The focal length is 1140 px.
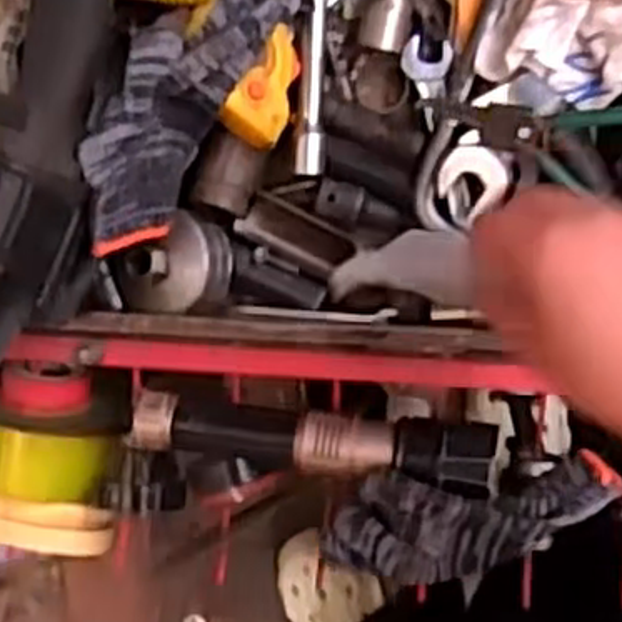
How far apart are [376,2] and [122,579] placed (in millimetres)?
940

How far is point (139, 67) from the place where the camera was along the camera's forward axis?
584 mm

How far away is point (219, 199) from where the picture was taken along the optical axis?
0.67 m

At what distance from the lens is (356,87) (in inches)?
26.88

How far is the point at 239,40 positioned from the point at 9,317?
0.647ft

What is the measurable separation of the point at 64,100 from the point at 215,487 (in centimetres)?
24.0

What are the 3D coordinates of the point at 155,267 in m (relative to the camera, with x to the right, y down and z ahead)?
(-0.088, -0.025, 0.653)

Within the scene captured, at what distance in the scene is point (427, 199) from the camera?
651 mm

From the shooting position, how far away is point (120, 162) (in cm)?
60.4

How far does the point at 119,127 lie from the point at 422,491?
0.25 meters

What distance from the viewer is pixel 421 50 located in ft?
2.17

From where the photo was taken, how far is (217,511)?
67.9 centimetres

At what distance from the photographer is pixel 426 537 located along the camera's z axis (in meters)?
0.64

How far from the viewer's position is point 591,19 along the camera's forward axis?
622 mm

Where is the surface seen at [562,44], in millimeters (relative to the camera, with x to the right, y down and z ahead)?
(137, -145, 620)

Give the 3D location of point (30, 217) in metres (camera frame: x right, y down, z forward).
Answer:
(-0.141, -0.047, 0.579)
